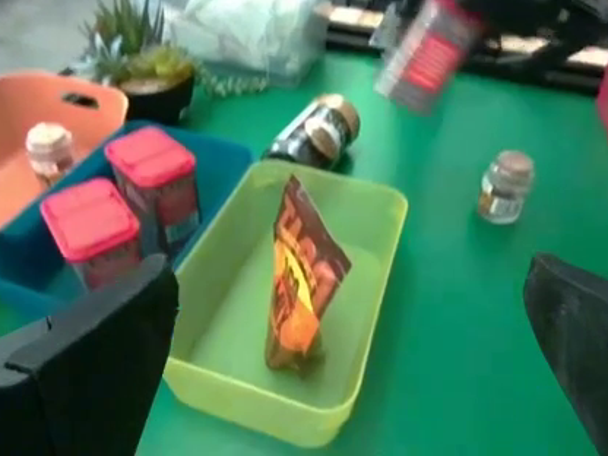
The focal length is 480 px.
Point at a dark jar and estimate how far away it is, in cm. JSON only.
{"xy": [317, 133], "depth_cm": 44.0}
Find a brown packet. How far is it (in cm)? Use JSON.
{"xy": [301, 281], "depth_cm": 26.1}
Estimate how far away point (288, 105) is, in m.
0.586
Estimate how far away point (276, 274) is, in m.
0.296
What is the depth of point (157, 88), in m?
0.479
